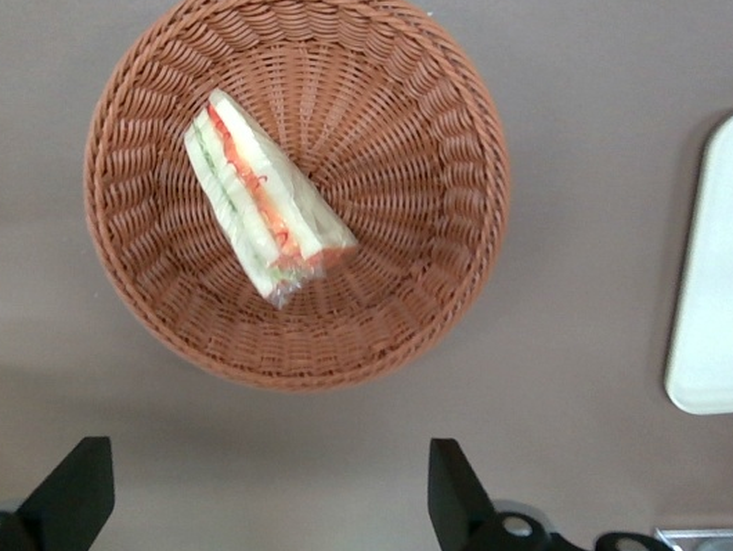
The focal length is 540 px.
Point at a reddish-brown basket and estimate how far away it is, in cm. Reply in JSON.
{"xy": [451, 98], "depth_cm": 35.4}
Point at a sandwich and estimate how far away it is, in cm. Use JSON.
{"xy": [263, 205], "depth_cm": 32.2}
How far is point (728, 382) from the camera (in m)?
0.475
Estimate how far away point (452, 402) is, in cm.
48.9
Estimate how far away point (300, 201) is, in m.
0.325
